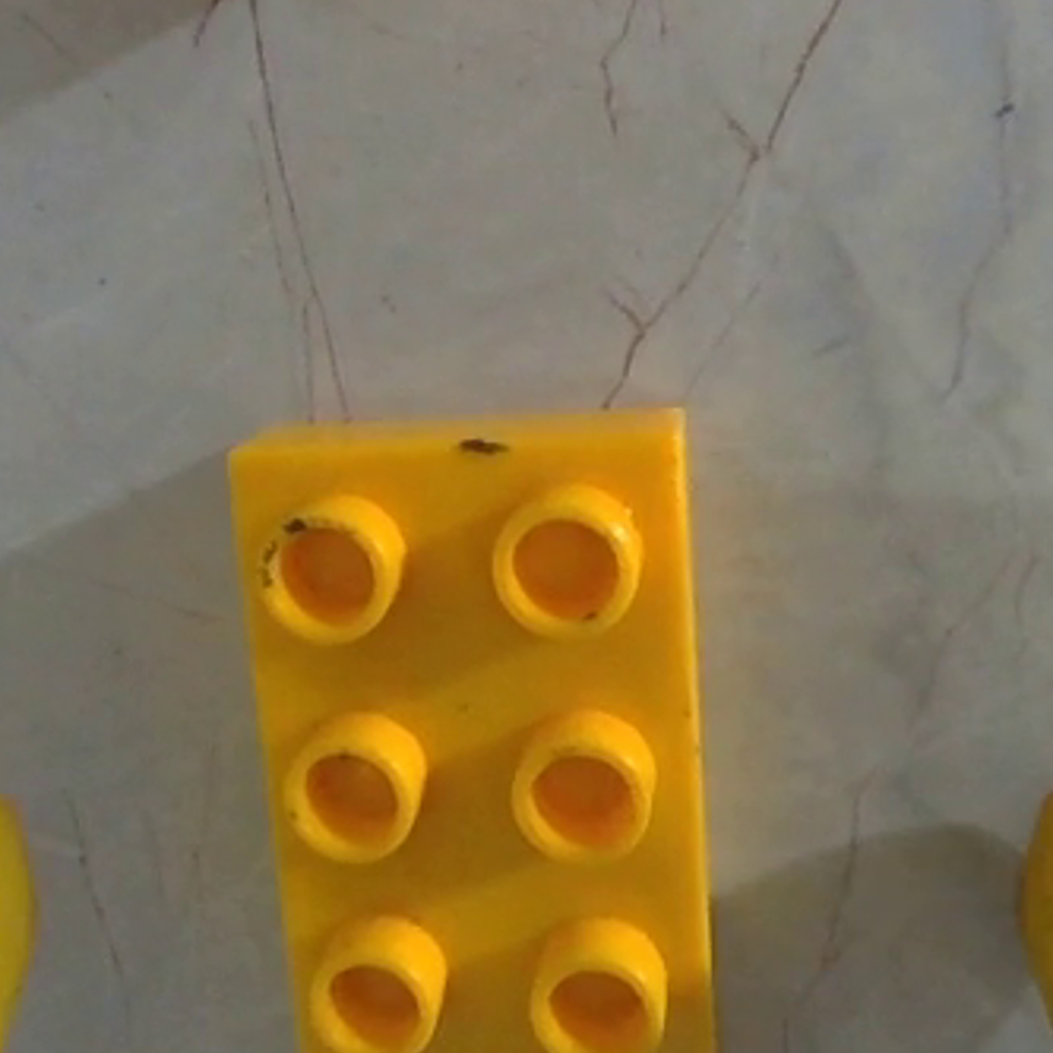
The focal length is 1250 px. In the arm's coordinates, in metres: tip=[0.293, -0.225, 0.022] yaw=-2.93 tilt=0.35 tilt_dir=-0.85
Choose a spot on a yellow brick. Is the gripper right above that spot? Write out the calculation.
Yellow brick: at (475, 804)
Going straight down, the gripper lands at: (526, 863)
Offset right in the image ≈ -0.002 m
Offset up in the image ≈ 0.009 m
Image right, in the arm's axes = (cos(yaw), sin(yaw)) = (cos(-2.93), sin(-2.93)) = (-0.978, -0.210)
Image up, in the arm's axes = (-sin(yaw), cos(yaw)) = (0.210, -0.978)
Move = offset right × image right + offset up × image up = -0.002 × (-0.978, -0.210) + 0.009 × (0.210, -0.978) = (0.004, -0.008) m
New position = tip + move = (0.293, -0.225) + (0.004, -0.008) = (0.297, -0.233) m
Distance to move = √(0.004² + (-0.008)²) = 0.009 m
Lined up (within 0.02 m)? 0.009 < 0.02, so yes
